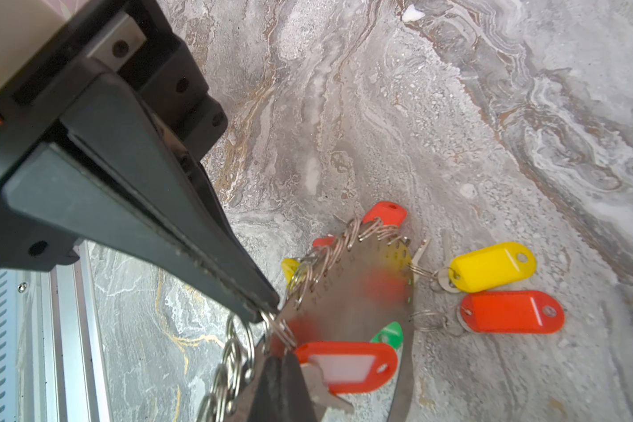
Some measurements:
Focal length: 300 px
(1) Sideways bump of the yellow tag located at 500,264 with the gripper: trailing edge is right or left, camera view?
Solution: left
(2) If the gripper sweeps from the far right of the camera view to the far left, does it pass the yellow tag located at 500,264 after or before passing its current position?
Solution: before
